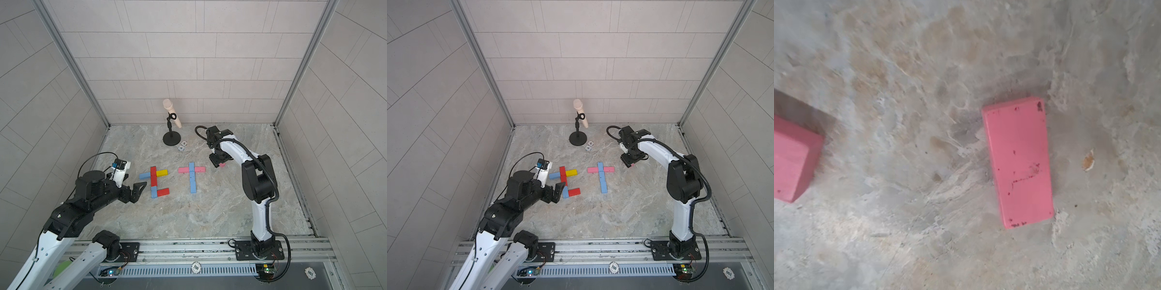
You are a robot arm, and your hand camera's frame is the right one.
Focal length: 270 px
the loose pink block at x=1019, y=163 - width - 2.9 cm
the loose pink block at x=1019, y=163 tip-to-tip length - 6.2 cm
